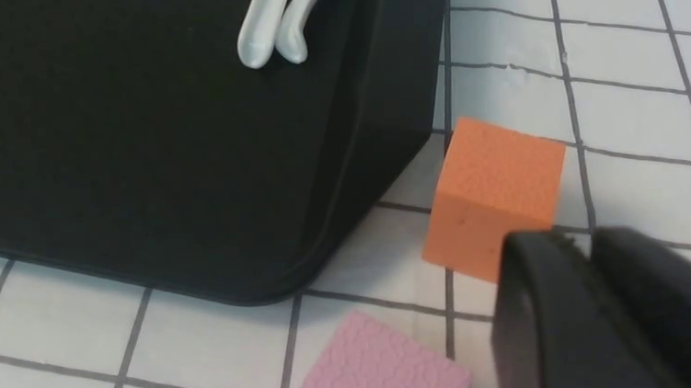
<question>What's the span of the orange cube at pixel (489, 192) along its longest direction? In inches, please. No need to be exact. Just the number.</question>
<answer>2</answer>
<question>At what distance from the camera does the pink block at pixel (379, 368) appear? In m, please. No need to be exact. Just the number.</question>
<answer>0.22</answer>
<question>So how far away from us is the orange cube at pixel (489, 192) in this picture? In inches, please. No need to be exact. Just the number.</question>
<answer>10</answer>
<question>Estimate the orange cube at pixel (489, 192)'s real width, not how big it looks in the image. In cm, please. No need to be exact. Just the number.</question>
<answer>4</answer>
